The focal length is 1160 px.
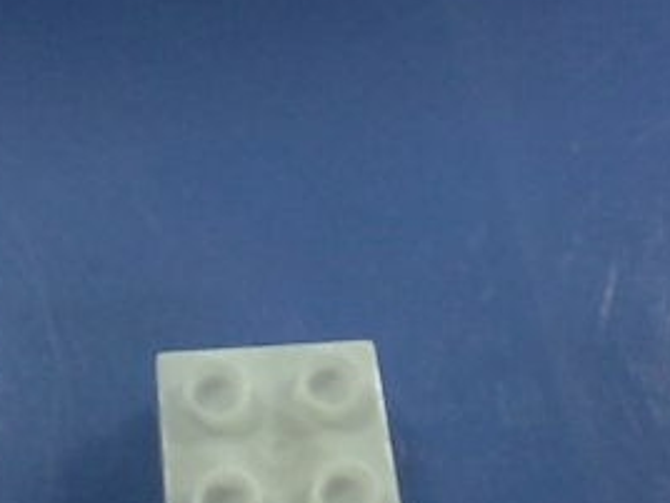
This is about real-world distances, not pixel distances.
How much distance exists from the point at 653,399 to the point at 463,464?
35 millimetres

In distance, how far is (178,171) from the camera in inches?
7.97

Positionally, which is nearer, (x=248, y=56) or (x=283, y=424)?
(x=283, y=424)

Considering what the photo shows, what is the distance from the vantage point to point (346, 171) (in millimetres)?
207

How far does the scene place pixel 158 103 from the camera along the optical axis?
20.9cm

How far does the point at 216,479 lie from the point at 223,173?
6.6cm

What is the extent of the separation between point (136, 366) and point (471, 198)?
67 millimetres

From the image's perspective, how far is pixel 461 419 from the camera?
0.611 feet

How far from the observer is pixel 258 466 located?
0.513 feet

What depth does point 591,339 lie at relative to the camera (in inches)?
7.77

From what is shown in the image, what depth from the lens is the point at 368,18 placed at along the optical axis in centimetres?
22.6

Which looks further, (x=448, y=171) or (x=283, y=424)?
(x=448, y=171)

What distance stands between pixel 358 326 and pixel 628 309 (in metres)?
0.047

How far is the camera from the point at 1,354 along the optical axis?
0.591 feet

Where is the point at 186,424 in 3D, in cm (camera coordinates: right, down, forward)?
(-2.1, 2.4, 15.8)

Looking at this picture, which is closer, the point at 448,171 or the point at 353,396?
the point at 353,396

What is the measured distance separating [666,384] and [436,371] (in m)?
0.039

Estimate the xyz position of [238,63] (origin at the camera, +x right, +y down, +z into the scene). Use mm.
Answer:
(-18, -35, 216)

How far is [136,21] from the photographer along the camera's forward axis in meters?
0.218

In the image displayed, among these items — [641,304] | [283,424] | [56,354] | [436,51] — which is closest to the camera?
[283,424]

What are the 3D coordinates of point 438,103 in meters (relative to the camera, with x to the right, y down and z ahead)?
(0.019, -0.027, 0.218)

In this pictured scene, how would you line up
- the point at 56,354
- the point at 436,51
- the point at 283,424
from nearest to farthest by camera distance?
the point at 283,424
the point at 56,354
the point at 436,51

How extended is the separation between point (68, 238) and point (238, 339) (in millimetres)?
34
